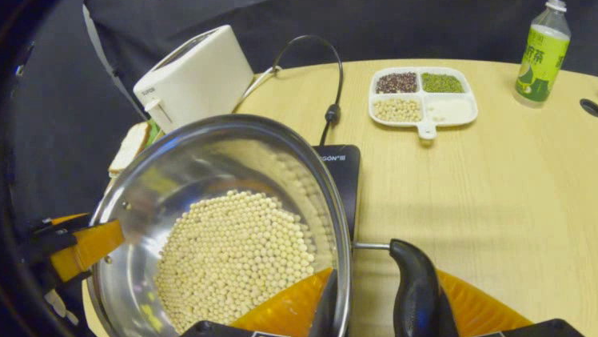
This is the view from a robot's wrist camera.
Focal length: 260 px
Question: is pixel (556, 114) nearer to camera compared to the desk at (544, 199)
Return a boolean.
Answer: false

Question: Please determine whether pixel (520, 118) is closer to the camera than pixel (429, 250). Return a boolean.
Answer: false

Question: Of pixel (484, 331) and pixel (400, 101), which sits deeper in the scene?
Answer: My answer is pixel (400, 101).

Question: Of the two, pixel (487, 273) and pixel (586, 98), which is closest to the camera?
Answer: That's pixel (487, 273).

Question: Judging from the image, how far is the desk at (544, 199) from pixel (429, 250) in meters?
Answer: Roughly 0.158 metres in a straight line.

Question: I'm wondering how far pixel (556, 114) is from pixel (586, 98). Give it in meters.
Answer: They're about 0.146 metres apart.

